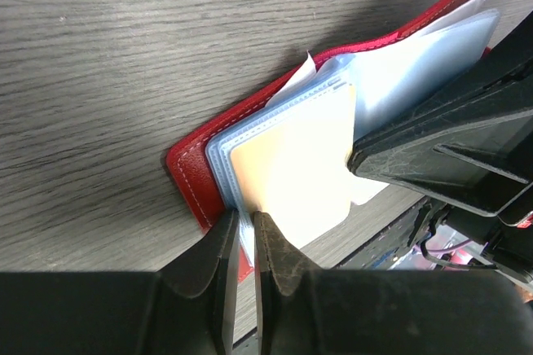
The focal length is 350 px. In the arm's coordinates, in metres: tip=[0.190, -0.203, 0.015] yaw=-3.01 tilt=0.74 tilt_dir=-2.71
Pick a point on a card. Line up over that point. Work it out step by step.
Card: pixel (296, 167)
Where the gripper would land: (242, 215)
Gap right in the picture ~ 0.024 m
Gap up in the picture ~ 0.018 m
Picture right, in the arm's axes = (cos(yaw), sin(yaw)) = (cos(-3.01), sin(-3.01)) = (-0.991, -0.131)
Picture up, in the arm's axes = (-sin(yaw), cos(yaw)) = (0.131, -0.991)
Move = gap right * picture right + gap up * picture up = 0.024 * (-0.991, -0.131) + 0.018 * (0.131, -0.991) = (-0.021, -0.021) m
New position = tip + move = (0.190, -0.203) + (-0.021, -0.021) = (0.169, -0.224) m
Length of the move = sqrt((-0.021)**2 + (-0.021)**2) = 0.030 m
Lined up before the move (within 0.02 m)? 0.030 >= 0.02, so no
